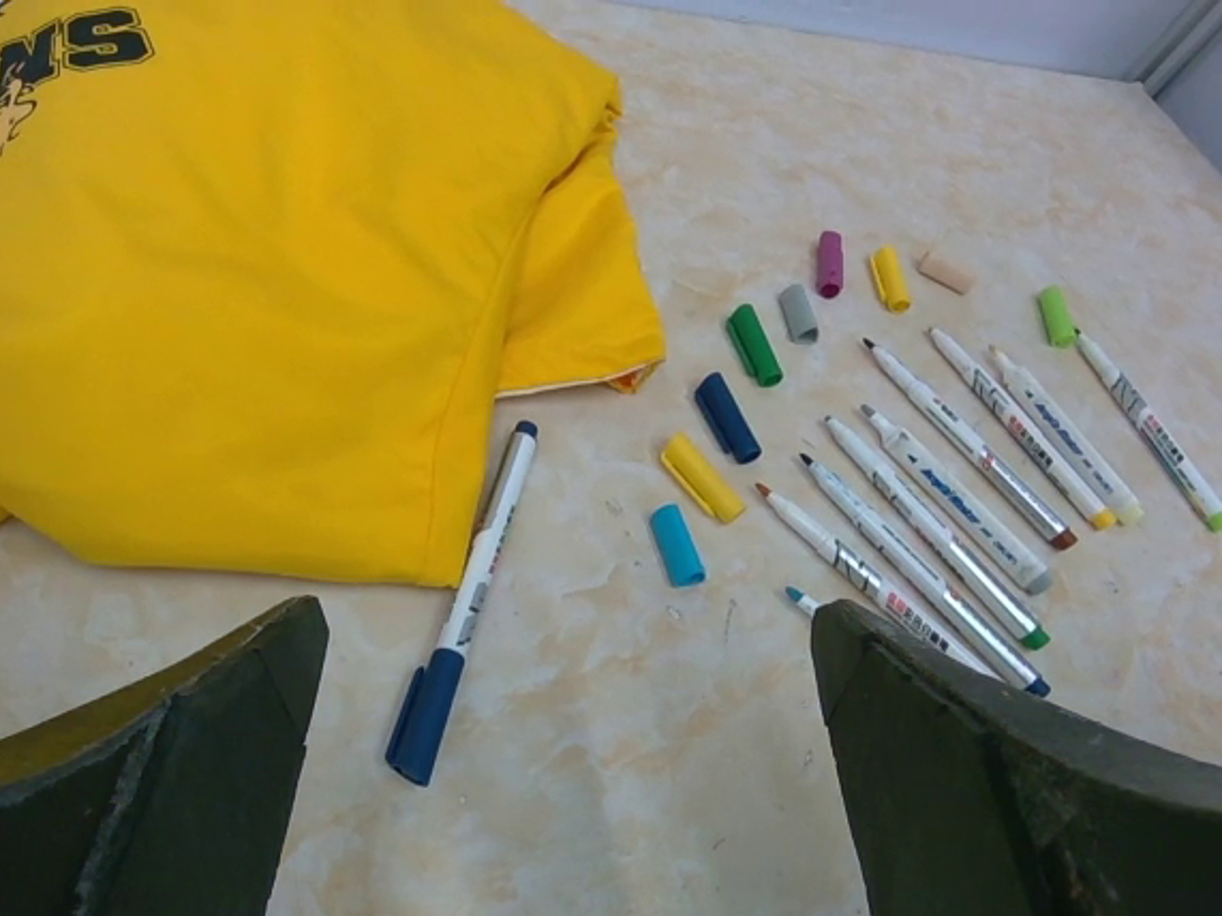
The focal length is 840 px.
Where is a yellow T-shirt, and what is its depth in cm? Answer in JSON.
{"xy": [219, 262], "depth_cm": 26.2}
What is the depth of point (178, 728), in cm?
9.5
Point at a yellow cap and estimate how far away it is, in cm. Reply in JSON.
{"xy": [685, 461], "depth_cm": 33.4}
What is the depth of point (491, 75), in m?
0.354
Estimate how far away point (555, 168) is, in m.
0.371
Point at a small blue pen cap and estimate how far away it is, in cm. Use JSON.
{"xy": [722, 416], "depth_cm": 35.3}
